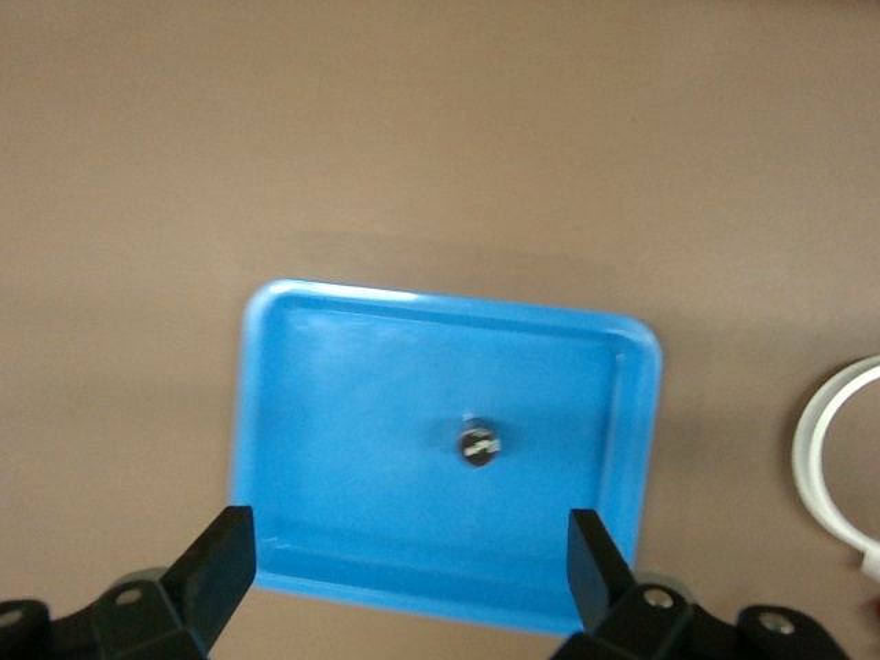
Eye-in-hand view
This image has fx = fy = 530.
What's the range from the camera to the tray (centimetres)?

46.2 cm.

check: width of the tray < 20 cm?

No.

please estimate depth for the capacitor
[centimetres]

40.8 cm.

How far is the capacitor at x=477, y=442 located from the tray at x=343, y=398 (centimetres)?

12.9 cm.

